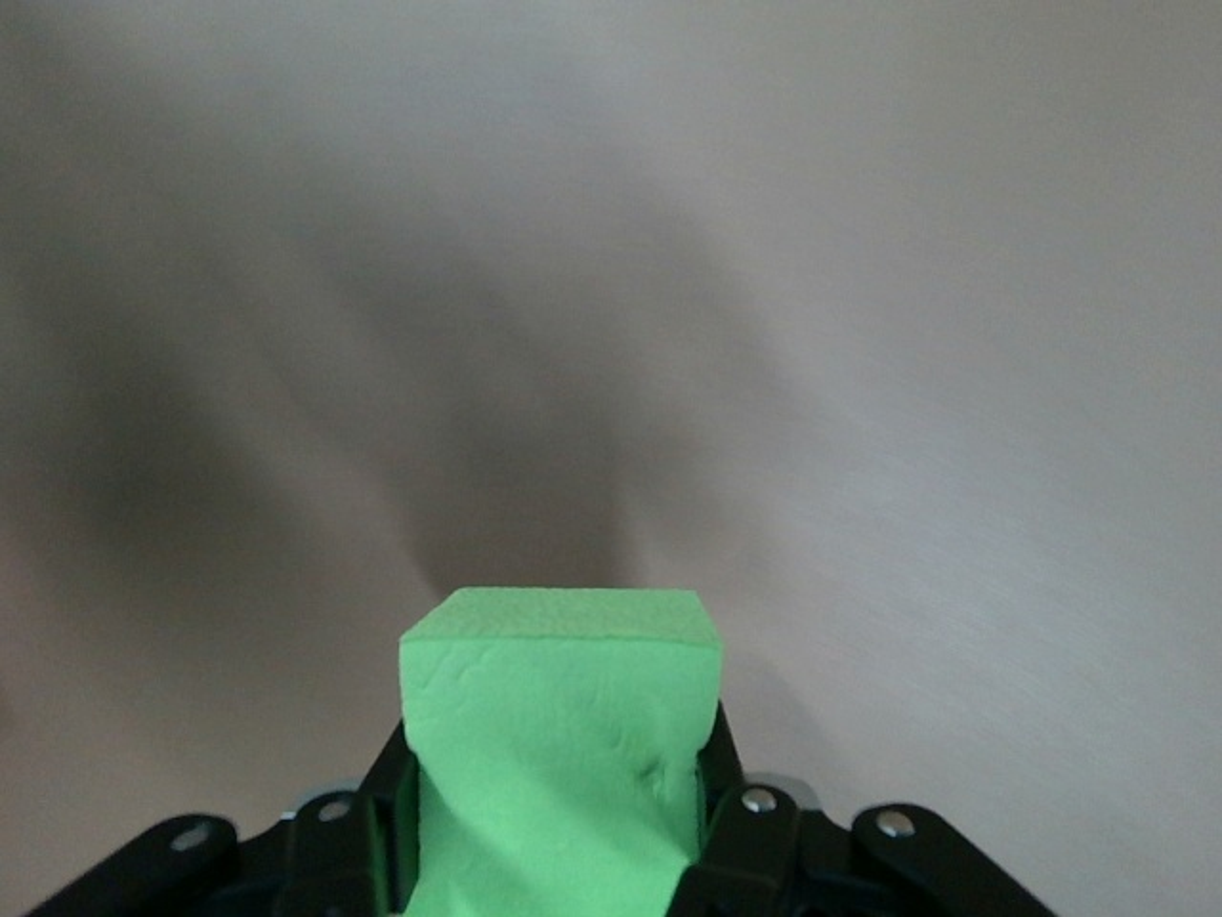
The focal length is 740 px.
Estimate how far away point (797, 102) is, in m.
0.234
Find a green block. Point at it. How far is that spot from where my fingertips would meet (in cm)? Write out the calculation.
Where the fingertips would meet: at (566, 730), depth: about 16.4 cm
Green block: at (562, 705), depth: about 13.1 cm
Ahead = object depth - fingertip depth = 13.1 - 16.4 = -3.3 cm
Right of the fingertips: about 0.1 cm
Down from the fingertips: about -1.6 cm
Total distance = sqrt(ahead^2 + right^2 + down^2) = sqrt((-3.3)^2 + 0.1^2 + (-1.6)^2) = 3.7 cm
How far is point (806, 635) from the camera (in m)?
0.250
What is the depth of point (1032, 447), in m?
0.233
